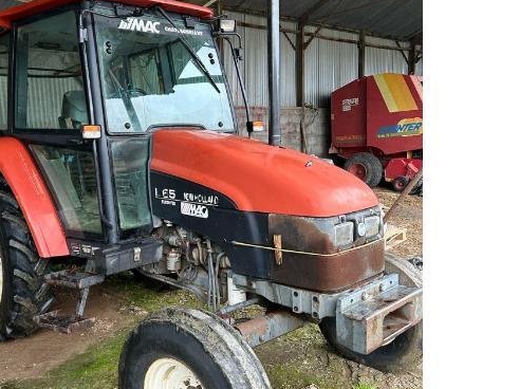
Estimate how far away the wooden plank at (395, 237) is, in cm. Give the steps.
Edges: (388, 223), (388, 249)
Real size ≈ 26.9 cm
Apparent size = 249 − 223 = 26 px
Focal length ≈ 540 px
Depth = focal length × real size ÷ apparent size = 540 × 26.9 ÷ 26 = 558.7 cm
